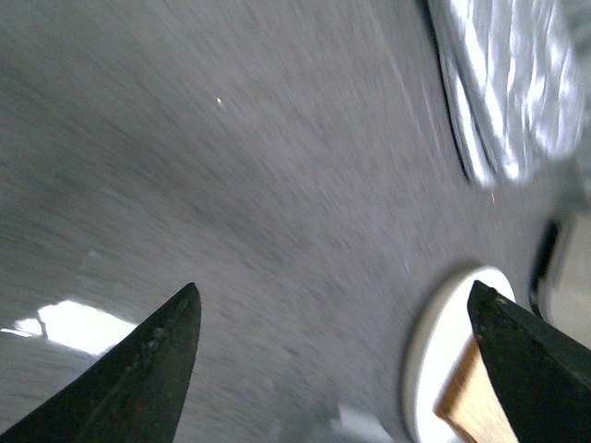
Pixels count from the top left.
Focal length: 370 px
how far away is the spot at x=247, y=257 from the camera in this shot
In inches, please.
7.5 in

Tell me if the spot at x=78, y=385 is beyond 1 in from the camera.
yes

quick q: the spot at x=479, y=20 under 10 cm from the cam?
no

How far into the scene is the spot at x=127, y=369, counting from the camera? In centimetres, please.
6.8 cm

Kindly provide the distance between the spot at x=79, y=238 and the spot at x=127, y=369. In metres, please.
0.092 m

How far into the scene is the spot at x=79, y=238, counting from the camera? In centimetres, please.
14.1 cm

